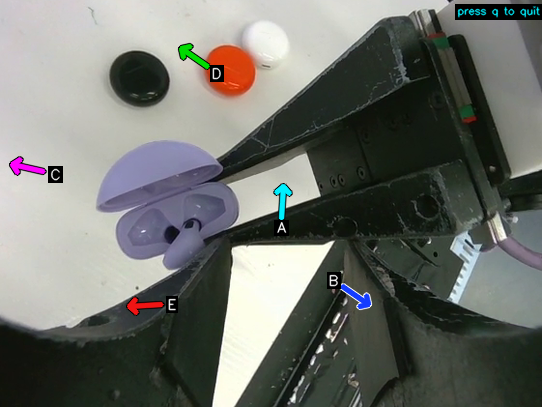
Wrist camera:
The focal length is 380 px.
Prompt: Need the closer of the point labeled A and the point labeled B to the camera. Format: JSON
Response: {"estimate": "point labeled B"}

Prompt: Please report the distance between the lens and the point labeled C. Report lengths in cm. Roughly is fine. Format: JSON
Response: {"estimate_cm": 30}

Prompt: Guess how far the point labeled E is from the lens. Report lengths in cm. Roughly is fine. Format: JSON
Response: {"estimate_cm": 9}

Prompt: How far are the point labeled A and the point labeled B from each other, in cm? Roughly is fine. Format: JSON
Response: {"estimate_cm": 28}

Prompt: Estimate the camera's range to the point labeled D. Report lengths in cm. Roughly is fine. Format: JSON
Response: {"estimate_cm": 36}

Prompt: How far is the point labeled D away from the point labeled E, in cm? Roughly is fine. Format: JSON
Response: {"estimate_cm": 33}

